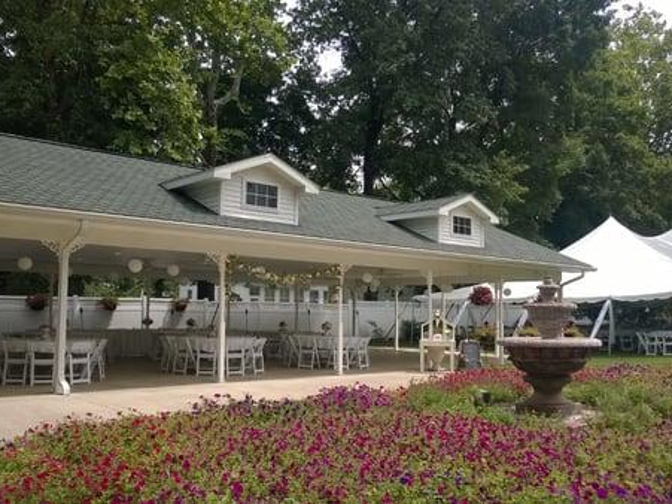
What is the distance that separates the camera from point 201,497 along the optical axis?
4.94 metres

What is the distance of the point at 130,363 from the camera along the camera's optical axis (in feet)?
59.8

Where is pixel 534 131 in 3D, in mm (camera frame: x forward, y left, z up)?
(33729, -9544, 5776)

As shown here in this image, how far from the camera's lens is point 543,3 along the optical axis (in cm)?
3192

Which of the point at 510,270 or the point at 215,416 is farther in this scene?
the point at 510,270

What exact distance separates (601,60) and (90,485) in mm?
36529

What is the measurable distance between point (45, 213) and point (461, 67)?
2454 cm

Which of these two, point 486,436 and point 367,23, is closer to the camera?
point 486,436

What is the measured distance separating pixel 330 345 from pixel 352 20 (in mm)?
19626

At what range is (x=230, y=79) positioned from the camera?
32.1m

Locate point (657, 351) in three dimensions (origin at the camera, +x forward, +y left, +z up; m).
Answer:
(22.74, -10.52, -3.24)

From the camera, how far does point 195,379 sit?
14.4 metres

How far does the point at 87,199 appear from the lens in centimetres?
1211

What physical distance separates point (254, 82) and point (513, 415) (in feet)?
83.9

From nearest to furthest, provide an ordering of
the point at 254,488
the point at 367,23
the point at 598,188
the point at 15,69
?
the point at 254,488
the point at 15,69
the point at 367,23
the point at 598,188

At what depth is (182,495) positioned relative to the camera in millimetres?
4923

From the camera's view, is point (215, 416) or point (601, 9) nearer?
point (215, 416)

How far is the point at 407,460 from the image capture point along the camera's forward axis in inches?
237

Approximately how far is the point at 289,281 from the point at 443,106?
17126mm

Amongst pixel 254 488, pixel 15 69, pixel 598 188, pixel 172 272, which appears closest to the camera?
pixel 254 488

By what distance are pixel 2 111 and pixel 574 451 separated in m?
23.2

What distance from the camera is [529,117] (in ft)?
109

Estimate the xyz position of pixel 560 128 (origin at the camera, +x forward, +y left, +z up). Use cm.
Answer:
(3417, -1099, 601)
